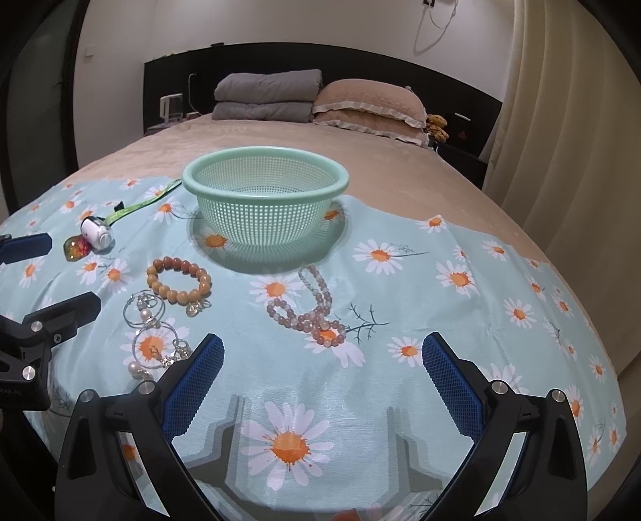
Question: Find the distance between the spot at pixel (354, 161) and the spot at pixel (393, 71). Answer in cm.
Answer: 131.3

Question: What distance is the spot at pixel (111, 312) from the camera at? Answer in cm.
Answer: 16.7

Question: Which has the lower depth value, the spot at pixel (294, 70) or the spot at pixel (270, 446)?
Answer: spot at pixel (270, 446)

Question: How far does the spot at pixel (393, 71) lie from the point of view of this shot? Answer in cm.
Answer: 125.3

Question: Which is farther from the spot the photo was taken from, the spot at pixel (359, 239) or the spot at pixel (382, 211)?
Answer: spot at pixel (382, 211)

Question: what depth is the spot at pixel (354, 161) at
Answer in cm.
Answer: 61.7

